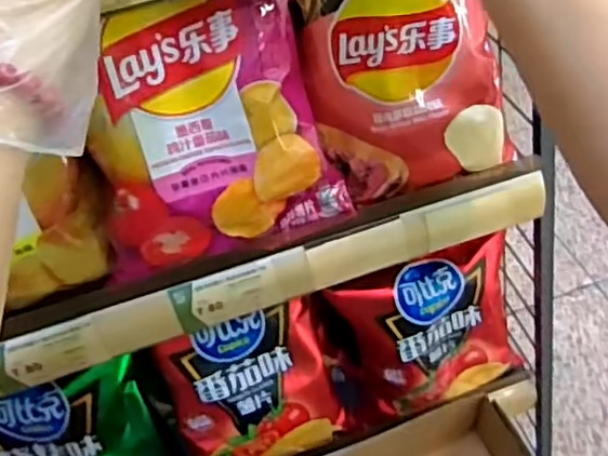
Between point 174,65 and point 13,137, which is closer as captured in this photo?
point 13,137

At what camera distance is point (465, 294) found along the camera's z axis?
56.4cm

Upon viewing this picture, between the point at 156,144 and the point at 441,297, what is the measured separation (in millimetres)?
264

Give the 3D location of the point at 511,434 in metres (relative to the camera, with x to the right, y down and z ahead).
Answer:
(0.164, 0.164, 0.556)

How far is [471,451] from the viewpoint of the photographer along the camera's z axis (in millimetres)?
596

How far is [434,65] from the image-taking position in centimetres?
42.4

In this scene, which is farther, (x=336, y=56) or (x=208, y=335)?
(x=208, y=335)

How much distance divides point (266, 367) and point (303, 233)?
0.151 m

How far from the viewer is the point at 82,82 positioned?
265 mm

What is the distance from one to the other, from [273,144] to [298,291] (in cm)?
12.3

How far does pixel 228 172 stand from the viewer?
422 mm

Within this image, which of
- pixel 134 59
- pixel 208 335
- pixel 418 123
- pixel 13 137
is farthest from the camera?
pixel 208 335

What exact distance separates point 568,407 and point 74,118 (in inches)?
41.61

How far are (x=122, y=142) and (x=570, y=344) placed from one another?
100.4 cm

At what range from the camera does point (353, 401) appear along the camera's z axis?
688mm

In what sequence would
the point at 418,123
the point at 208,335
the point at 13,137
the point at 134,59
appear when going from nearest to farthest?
the point at 13,137 < the point at 134,59 < the point at 418,123 < the point at 208,335

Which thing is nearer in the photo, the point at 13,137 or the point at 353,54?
the point at 13,137

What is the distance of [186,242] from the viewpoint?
0.441 metres

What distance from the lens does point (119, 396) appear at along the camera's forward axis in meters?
0.571

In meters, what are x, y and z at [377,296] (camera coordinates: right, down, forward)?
(0.058, 0.054, 0.555)

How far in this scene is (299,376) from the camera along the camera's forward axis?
23.21 inches

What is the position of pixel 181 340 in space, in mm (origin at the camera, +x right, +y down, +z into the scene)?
(-93, 86, 559)

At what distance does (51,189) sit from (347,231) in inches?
7.41
